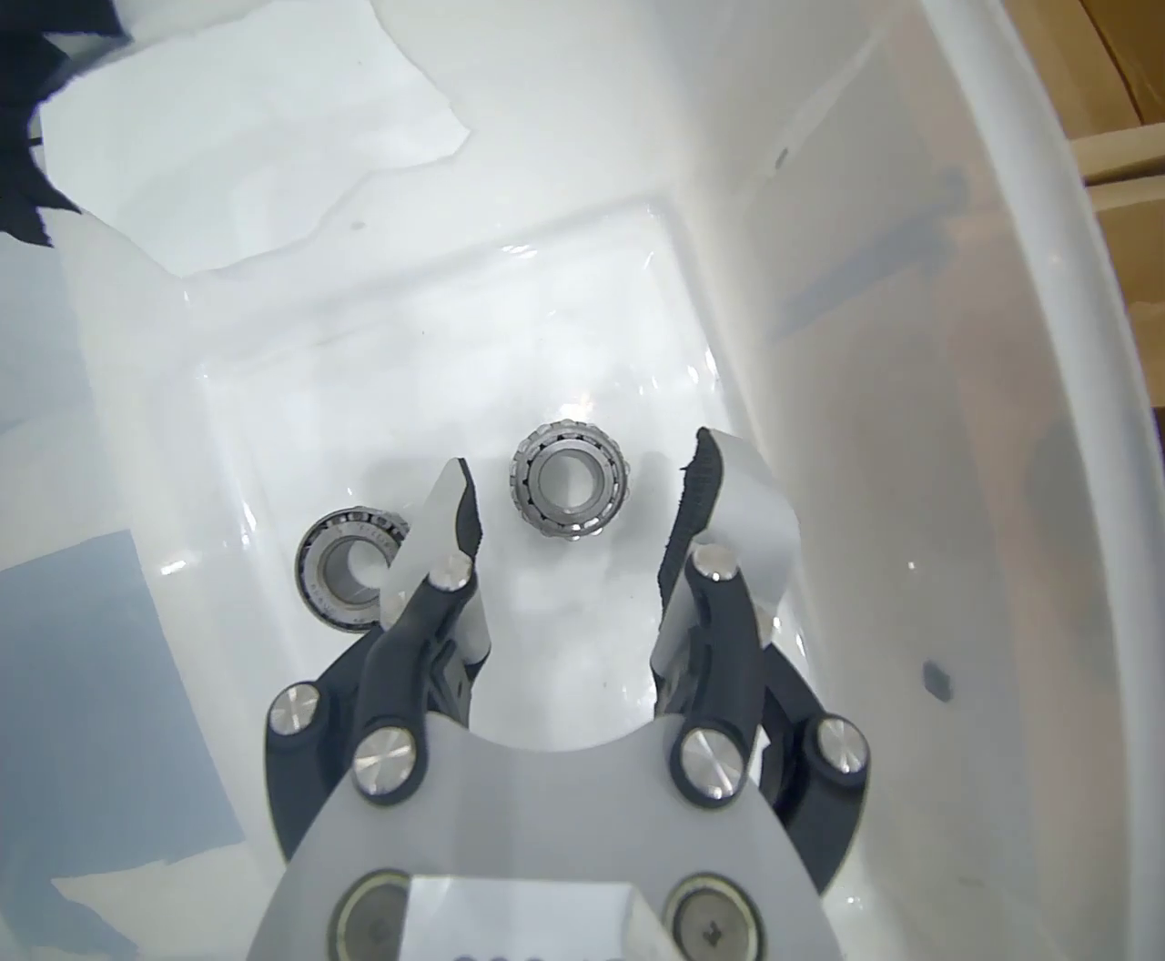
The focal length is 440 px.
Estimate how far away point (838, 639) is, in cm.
13.3
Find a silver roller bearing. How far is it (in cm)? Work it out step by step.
Pixel: (568, 471)
Endpoints: (527, 520), (610, 437)
Size in the image = sqrt((610 - 527)^2 + (520 - 437)^2) = 117 px
True size ≈ 3.5 cm
Distance = focal length * true size / size in the image = 440 * 3.5 / 117 = 13.2 cm
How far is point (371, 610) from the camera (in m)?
0.129
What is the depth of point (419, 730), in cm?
6.0
